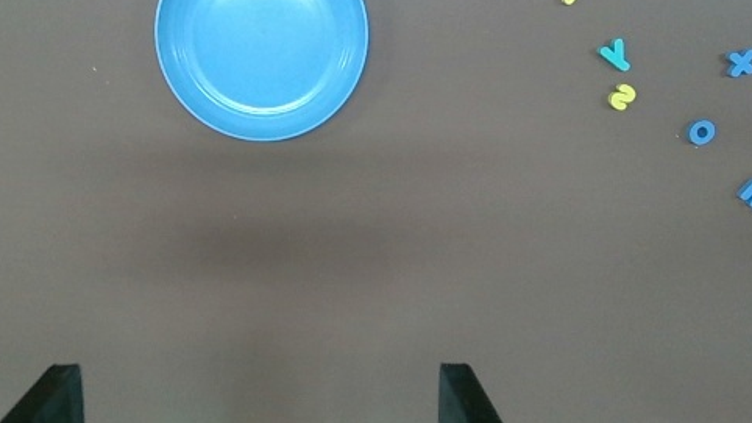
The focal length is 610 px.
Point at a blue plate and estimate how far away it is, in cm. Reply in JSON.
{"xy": [259, 25], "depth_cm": 57.3}
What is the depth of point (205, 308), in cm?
65.3
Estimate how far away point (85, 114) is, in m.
0.60
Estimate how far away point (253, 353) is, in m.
0.67
